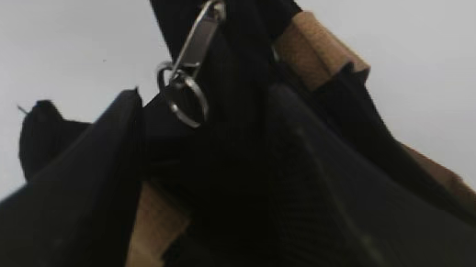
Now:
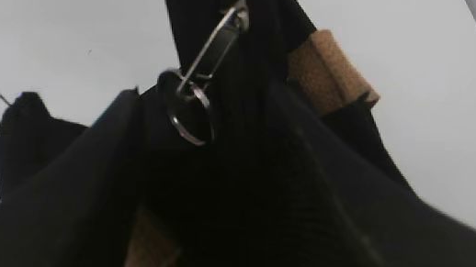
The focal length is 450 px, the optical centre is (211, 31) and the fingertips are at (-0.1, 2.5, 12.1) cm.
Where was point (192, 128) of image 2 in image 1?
[189, 112]
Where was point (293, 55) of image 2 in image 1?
[282, 38]
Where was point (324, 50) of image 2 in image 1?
[306, 29]
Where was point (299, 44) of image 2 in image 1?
[285, 27]
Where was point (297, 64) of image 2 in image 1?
[286, 46]
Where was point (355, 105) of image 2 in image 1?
[340, 77]
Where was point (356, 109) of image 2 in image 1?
[344, 83]
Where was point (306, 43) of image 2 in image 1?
[291, 25]
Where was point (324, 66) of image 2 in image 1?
[308, 44]
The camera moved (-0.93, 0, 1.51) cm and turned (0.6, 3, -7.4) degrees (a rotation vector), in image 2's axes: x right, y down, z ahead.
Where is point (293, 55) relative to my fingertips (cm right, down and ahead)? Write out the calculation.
Same point in image 1: (282, 38)
Lens distortion: small
Corrected for the turn = (282, 38) rotated by (-0.6, -3, 7.4) degrees = (256, 50)
Parallax in x = 256 − 293 = -37 px
Pixels from centre = 256 − 211 = 45 px
Depth = (focal length × move right − pixels from centre × move ahead) / parallax = (450 × (-0.93) − 45 × 1.51) / (-37) = (-418.5 − 67.95) / (-37) = -486.45 / (-37) = 13.1 cm
Right of the camera = (x − centre x) × depth / focal length = (293 − 211) × 13.1 / 450 = 2.4 cm
Down from the camera = (y − centre y) × depth / focal length = (55 − 31) × 13.1 / 450 = 0.7 cm
From the fingertips = (right, down, depth) − fingertips = (2.4, 0.7, 13.1) − (-0.1, 2.5, 12.1) = (2.5, -1.8, 1.0) cm
Between the fingers? no
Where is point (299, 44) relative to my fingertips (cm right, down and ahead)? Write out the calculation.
Same point in image 1: (285, 27)
Lens distortion: small
Corrected for the turn = (285, 27) rotated by (-0.6, -3, 7.4) degrees = (261, 40)
Parallax in x = 261 − 299 = -38 px
Pixels from centre = 261 − 211 = 50 px
Depth = (focal length × move right − pixels from centre × move ahead) / parallax = (450 × (-0.93) − 50 × 1.51) / (-38) = (-418.5 − 75.5) / (-38) = -494 / (-38) = 13.0 cm
Right of the camera = (x − centre x) × depth / focal length = (299 − 211) × 13.0 / 450 = 2.5 cm
Down from the camera = (y − centre y) × depth / focal length = (44 − 31) × 13.0 / 450 = 0.4 cm
From the fingertips = (right, down, depth) − fingertips = (2.5, 0.4, 13.0) − (-0.1, 2.5, 12.1) = (2.6, -2.1, 0.9) cm
Between the fingers? no
